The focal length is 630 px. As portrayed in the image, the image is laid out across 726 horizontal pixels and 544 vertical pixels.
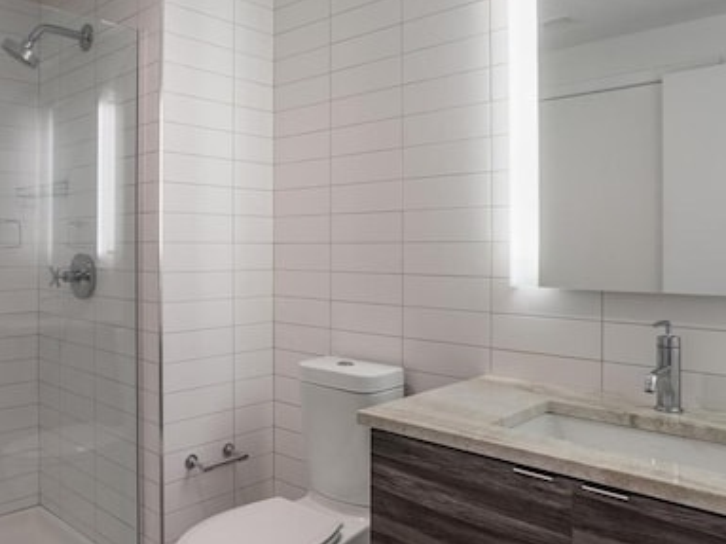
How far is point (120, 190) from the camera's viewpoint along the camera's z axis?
2.28 m

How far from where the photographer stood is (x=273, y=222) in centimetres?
257

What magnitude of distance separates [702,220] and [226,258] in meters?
1.59

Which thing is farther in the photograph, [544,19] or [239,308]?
[239,308]

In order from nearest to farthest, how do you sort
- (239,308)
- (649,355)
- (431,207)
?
(649,355) → (431,207) → (239,308)

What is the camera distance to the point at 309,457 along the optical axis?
6.83 ft

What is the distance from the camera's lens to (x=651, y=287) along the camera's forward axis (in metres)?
1.62

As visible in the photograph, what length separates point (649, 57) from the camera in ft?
5.37

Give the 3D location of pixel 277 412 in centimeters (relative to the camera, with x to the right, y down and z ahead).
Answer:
(-35, 57, 254)

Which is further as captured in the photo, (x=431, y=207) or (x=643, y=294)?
(x=431, y=207)

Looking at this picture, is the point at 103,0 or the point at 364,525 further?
the point at 103,0

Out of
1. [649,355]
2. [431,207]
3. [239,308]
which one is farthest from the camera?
[239,308]

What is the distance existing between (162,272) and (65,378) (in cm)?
56

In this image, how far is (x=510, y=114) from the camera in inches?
74.0

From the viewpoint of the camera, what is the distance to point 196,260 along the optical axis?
2289 mm

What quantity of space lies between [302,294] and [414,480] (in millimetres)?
1138

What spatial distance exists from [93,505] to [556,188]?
77.1 inches

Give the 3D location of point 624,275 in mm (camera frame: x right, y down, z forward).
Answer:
(680, 10, 1671)

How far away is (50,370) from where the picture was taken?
7.41 ft

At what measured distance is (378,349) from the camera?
2207 millimetres

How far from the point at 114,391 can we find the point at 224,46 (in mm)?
1375

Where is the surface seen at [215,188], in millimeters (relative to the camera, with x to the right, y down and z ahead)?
(-565, -317, 2352)

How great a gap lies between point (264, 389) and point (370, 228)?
32.3 inches
